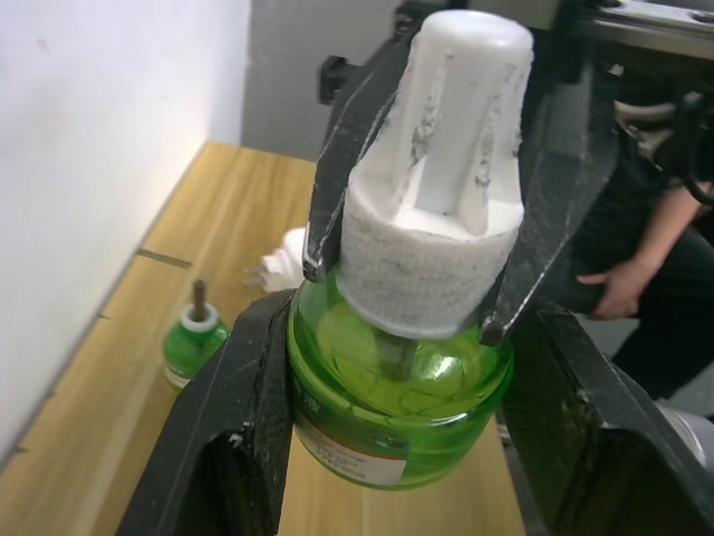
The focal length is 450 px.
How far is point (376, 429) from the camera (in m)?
0.07
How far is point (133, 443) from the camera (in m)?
0.27
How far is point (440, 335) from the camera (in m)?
0.06
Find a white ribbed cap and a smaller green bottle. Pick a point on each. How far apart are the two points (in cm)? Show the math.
White ribbed cap: pixel (435, 209), depth ~ 5.7 cm
Smaller green bottle: pixel (199, 332), depth ~ 26.4 cm
Gap across the image ~ 11.3 cm
Depth gap = 26.4 - 5.7 = 20.7 cm
Distance = sqrt(gap across the image**2 + depth gap**2) = sqrt(11.3**2 + 20.7**2) = 23.6 cm
